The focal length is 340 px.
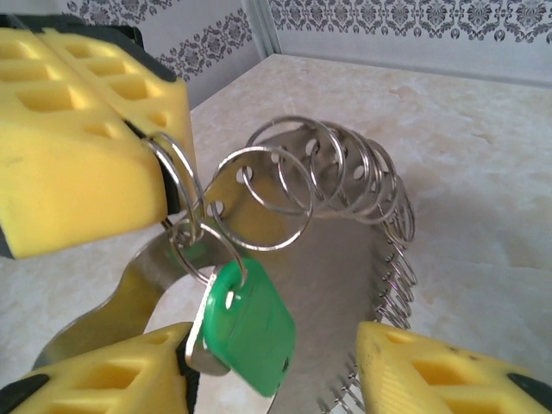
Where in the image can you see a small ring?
(203, 251)

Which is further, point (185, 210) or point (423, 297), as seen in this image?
point (423, 297)

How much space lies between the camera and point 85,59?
3.44 inches

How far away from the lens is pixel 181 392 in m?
0.079

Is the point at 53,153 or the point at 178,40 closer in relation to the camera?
the point at 53,153

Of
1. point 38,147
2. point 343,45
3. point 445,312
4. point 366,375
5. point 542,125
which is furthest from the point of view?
point 343,45

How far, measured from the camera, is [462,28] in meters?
0.476

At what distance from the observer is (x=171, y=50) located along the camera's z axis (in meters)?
0.665

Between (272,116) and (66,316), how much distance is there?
40.8cm

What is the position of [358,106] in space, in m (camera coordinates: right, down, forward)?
(0.124, -0.157, 0.510)

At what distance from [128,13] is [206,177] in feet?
1.150

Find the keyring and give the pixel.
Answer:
(333, 167)

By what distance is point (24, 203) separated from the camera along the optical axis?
6.6cm

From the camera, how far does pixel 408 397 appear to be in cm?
5.9

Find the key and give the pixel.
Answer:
[246, 323]

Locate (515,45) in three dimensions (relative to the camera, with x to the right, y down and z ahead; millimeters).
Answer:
(315, -218, 442)

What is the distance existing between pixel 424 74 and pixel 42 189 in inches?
22.14

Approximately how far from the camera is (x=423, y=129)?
429 mm

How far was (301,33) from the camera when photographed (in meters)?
0.709

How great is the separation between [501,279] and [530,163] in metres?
0.147
